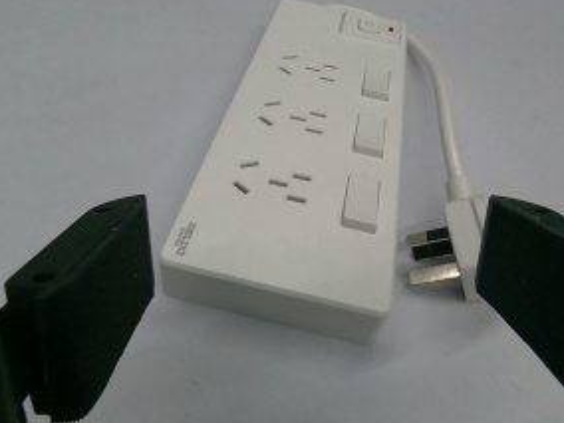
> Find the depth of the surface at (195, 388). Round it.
Looks like 15 cm.
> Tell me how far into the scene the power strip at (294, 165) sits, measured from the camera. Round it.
Roughly 19 cm from the viewpoint.
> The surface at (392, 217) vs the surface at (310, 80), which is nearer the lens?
That's the surface at (392, 217).
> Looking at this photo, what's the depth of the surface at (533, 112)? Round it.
I'd estimate 27 cm.
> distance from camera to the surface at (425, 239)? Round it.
The depth is 18 cm.
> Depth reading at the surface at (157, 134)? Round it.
Somewhere near 23 cm.
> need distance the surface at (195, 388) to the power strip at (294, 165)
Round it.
About 10 cm, straight-line.
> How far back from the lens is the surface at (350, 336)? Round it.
The camera is 16 cm from the surface at (350, 336).
